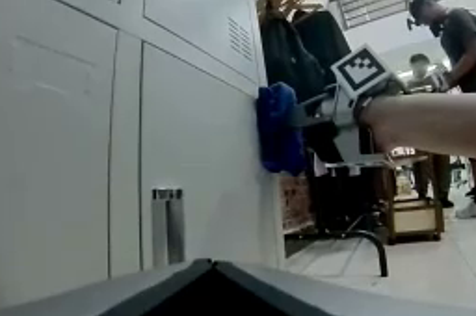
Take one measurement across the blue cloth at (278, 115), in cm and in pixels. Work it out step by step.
True size ~ 14.1 cm
Opposite edges: (275, 84), (284, 171)
Size in the image = sqrt((284 - 275)**2 + (171 - 84)**2) = 87 px
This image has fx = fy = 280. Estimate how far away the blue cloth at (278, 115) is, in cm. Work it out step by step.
Distance from the camera = focal length * true size / size in the image = 280 * 14.1 / 87 = 45.4 cm
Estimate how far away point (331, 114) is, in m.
0.390
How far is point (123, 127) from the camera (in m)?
0.235
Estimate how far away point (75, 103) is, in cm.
20.2
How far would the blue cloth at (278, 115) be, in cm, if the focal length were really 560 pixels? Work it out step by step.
Distance from the camera = focal length * true size / size in the image = 560 * 14.1 / 87 = 90.8 cm
